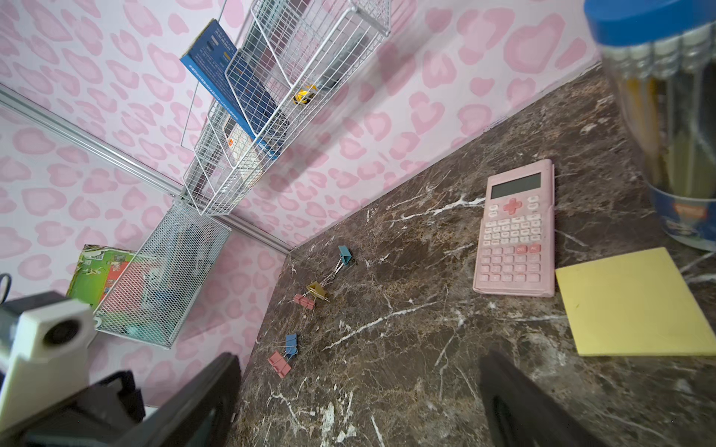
> To shrink the gap between the blue clip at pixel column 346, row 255 and the pink calculator, which way in the picture should the blue clip be slid, right or left?
right
> A tool is carried from the pink calculator straight over to the blue clip. Does it head right or left in the picture?
left
> Would a stick that only spans the distance from the camera to the blue clip be long enough to touch the pink calculator from the camera?
yes
